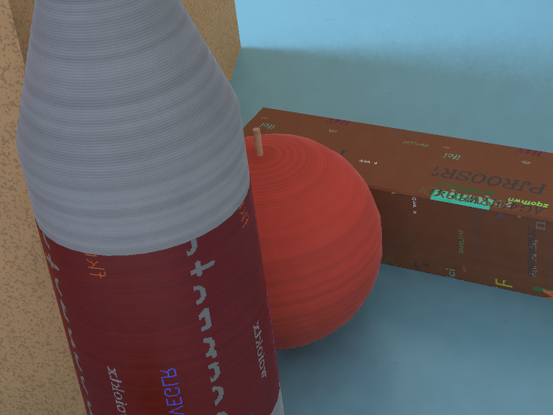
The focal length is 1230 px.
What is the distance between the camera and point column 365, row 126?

Roughly 51.0 cm

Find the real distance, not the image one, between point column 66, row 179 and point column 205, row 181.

Roughly 3.5 cm

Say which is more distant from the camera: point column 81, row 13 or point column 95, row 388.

Point column 95, row 388

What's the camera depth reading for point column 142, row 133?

Roughly 30.0 cm

